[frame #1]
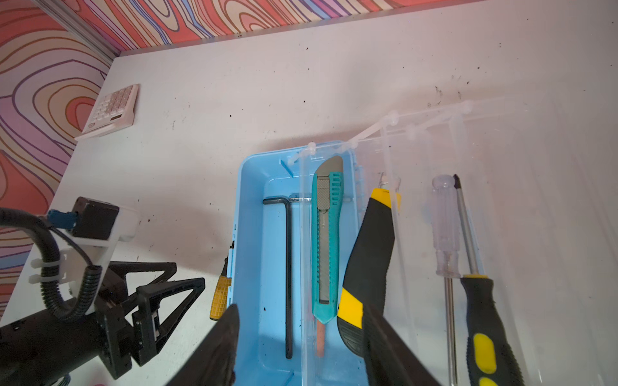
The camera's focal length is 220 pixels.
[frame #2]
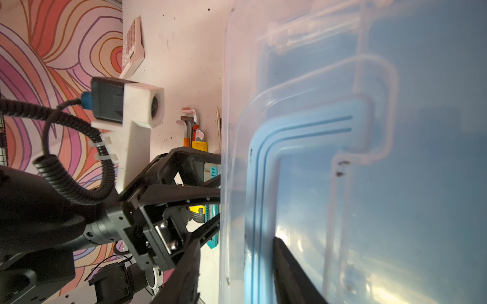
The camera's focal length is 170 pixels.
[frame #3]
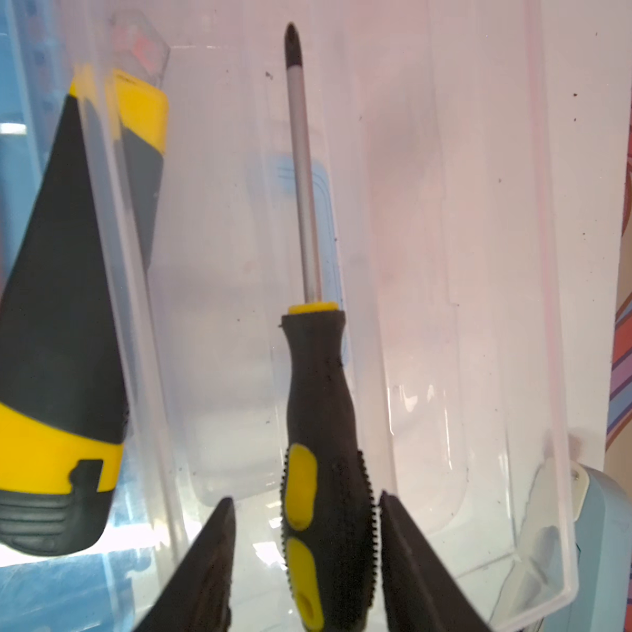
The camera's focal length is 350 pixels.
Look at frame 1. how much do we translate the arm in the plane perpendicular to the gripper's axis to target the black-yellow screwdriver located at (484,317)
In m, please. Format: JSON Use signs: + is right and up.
{"right_m": 0.126, "up_m": -0.045}
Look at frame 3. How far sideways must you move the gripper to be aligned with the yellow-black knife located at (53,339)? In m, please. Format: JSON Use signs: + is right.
{"right_m": -0.074}
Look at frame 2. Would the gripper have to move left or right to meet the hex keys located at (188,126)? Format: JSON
{"estimate": "left"}
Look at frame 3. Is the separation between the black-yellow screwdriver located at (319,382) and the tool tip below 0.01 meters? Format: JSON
{"estimate": false}
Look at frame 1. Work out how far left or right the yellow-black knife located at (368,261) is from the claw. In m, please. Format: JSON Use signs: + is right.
{"right_m": 0.069}
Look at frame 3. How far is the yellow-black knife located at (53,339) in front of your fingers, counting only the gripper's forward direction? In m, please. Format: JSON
{"estimate_m": 0.032}
